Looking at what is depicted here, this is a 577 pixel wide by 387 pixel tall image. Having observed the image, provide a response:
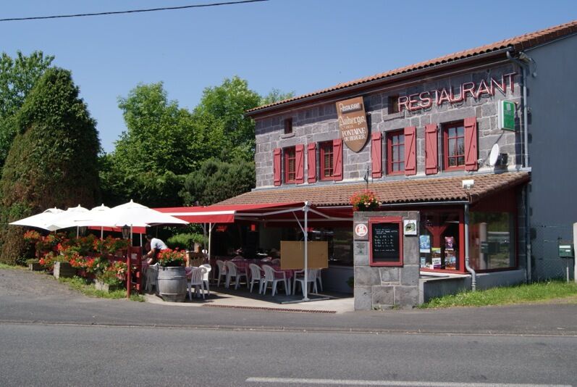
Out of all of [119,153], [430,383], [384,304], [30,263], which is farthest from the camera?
[119,153]

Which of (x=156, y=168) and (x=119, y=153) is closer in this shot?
(x=156, y=168)

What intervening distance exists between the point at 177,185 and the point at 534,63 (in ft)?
66.5

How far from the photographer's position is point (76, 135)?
22.3 m

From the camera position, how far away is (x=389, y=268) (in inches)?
494

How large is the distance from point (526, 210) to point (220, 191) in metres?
17.5

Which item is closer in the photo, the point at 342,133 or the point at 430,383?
the point at 430,383

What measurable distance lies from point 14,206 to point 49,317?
39.7ft

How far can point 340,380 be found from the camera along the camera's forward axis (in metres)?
6.19

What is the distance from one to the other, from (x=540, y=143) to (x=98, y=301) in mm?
12265

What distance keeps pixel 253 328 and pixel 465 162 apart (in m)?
9.21

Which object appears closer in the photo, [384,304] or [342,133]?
[384,304]

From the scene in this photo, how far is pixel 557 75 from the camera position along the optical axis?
656 inches

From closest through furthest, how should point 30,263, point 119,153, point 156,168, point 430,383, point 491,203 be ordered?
point 430,383
point 491,203
point 30,263
point 156,168
point 119,153

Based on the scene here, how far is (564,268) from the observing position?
1614 centimetres

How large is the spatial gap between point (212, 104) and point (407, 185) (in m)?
38.3

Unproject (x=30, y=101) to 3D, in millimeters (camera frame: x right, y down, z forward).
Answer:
(-10071, -3597, 22328)

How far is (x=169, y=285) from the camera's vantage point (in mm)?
13406

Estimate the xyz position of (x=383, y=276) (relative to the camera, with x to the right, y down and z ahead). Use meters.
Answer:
(2.07, 1.81, 12.53)

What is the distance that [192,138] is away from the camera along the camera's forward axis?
116ft

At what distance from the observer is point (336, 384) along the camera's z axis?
601cm

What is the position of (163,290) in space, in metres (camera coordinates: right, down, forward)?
(-2.92, 2.28, 13.45)

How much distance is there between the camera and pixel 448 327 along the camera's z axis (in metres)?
9.92
